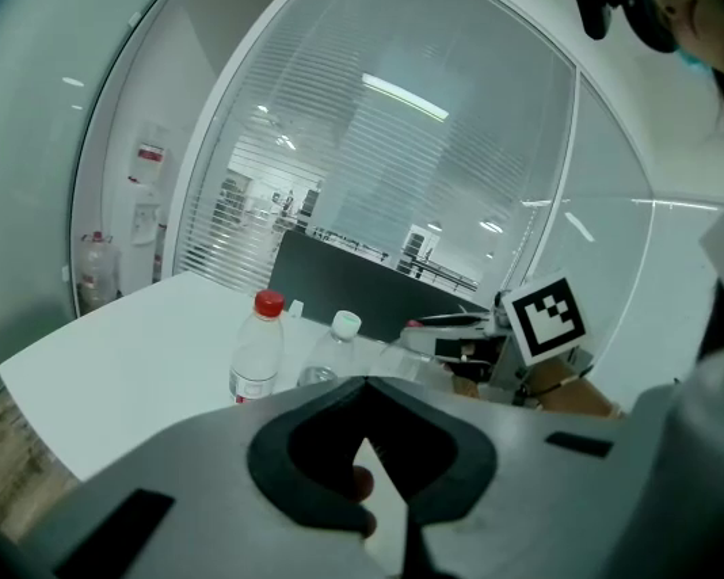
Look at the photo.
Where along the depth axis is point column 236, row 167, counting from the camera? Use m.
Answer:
The depth is 0.523 meters.
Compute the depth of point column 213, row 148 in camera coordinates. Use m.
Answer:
0.486 meters from the camera.
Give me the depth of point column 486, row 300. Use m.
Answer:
About 0.743 meters.
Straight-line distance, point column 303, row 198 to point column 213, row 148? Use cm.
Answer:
I get 35.8 centimeters.
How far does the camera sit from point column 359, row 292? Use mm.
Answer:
623 millimeters from the camera.
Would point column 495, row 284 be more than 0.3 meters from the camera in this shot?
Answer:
Yes
